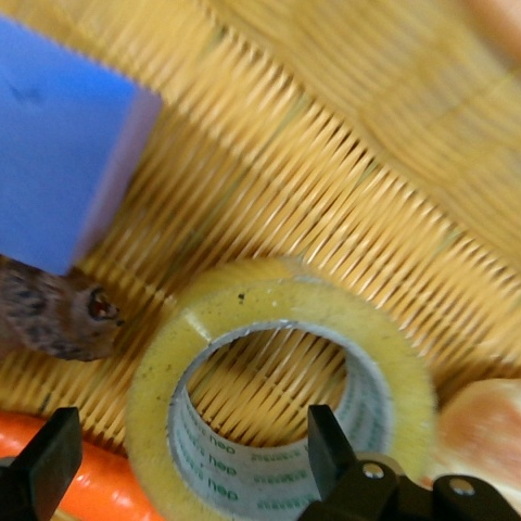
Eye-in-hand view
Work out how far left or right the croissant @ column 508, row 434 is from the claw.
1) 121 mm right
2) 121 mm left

1)

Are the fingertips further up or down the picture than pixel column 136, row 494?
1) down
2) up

2)

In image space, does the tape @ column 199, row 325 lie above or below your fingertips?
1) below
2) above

2)

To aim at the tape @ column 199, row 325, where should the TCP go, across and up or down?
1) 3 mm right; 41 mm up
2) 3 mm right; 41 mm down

1)

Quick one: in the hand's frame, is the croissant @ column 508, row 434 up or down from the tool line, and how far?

6 mm down.

